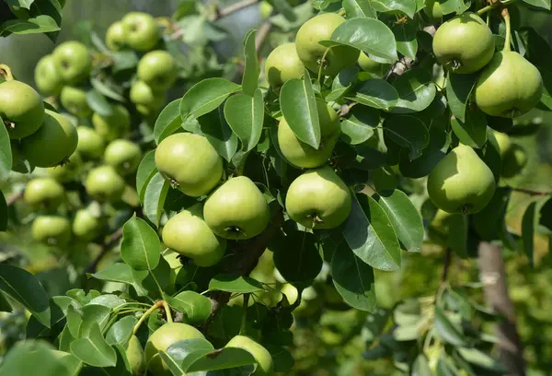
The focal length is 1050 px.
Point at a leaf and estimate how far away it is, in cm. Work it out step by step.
Location: (301, 110)
Edge pixels: (293, 79), (314, 147)
Apparent span = √((314 − 293)² + (147 − 79)²) = 71 px
Physical span ≈ 5.6 cm
Depth = focal length × physical span / apparent span = 1050 × 5.6 / 71 = 82.8 cm
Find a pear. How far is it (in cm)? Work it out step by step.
Location: (461, 182)
Edge pixels: (441, 208), (478, 157)
Apparent span = √((478 − 441)² + (208 − 157)²) = 63 px
Physical span ≈ 5.5 cm
Depth = focal length × physical span / apparent span = 1050 × 5.5 / 63 = 91.7 cm
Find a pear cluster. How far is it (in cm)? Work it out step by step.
Location: (493, 67)
Edge pixels: (426, 7), (533, 108)
Apparent span = √((533 − 426)² + (108 − 7)²) = 147 px
Physical span ≈ 12.3 cm
Depth = focal length × physical span / apparent span = 1050 × 12.3 / 147 = 87.9 cm
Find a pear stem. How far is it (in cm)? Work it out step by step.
Location: (508, 29)
Edge pixels: (506, 7), (507, 52)
Apparent span = √((507 − 506)² + (52 − 7)²) = 45 px
Physical span ≈ 3.9 cm
Depth = focal length × physical span / apparent span = 1050 × 3.9 / 45 = 91.0 cm
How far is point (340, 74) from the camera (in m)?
0.901
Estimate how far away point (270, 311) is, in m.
0.966
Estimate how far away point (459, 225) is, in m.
1.195
